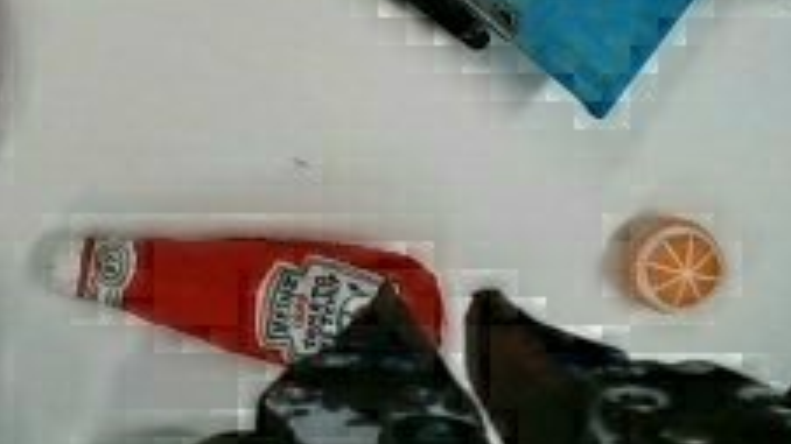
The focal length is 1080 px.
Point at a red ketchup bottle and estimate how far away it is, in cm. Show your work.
Pixel: (264, 295)
Edges: (246, 239), (246, 354)
Apparent size = 354 - 239 = 115 px
Actual size ≈ 4.7 cm
Distance = focal length * actual size / apparent size = 1080 * 4.7 / 115 = 44.1 cm
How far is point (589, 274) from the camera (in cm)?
46.1
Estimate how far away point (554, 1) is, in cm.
44.8
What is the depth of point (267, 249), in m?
0.448
